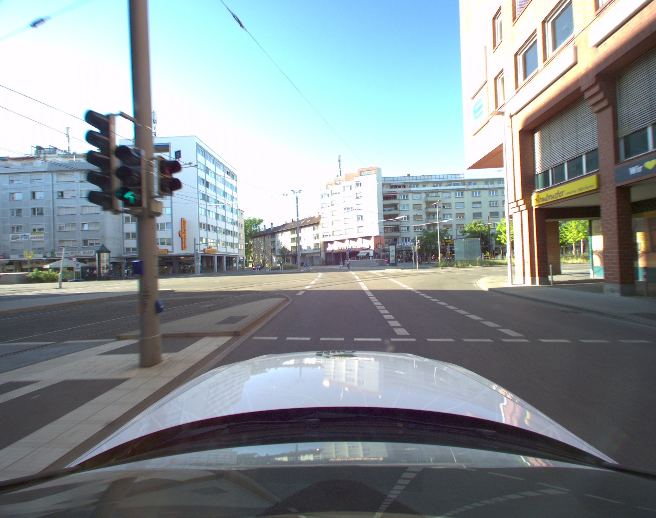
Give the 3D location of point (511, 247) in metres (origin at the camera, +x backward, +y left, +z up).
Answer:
(-12.22, -8.93, 0.49)

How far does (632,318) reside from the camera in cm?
588

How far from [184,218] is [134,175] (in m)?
47.5

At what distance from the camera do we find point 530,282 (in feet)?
38.7

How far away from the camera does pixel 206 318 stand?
20.6 ft

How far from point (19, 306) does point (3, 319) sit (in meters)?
2.56

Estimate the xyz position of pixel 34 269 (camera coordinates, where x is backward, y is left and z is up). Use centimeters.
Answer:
(-4233, 5135, -198)

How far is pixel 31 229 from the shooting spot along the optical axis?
42215 millimetres

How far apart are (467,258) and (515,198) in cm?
2341

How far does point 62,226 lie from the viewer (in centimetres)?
4213

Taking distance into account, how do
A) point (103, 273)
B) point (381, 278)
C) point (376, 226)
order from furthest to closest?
point (376, 226) > point (103, 273) > point (381, 278)

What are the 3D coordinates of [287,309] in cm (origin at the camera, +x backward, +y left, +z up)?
(-762, 141, -160)

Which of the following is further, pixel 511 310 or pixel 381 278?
pixel 381 278

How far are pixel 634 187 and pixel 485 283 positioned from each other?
6.36m

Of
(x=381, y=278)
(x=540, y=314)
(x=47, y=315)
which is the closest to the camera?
(x=540, y=314)

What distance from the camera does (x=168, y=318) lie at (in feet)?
22.9

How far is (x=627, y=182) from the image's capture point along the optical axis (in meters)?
7.92

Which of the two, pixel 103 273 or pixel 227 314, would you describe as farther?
pixel 103 273

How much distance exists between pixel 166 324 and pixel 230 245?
55805 millimetres

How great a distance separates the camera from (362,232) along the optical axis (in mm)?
60208

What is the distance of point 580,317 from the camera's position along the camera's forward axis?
20.6ft

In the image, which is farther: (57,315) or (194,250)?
(194,250)

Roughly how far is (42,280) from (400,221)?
65.8m
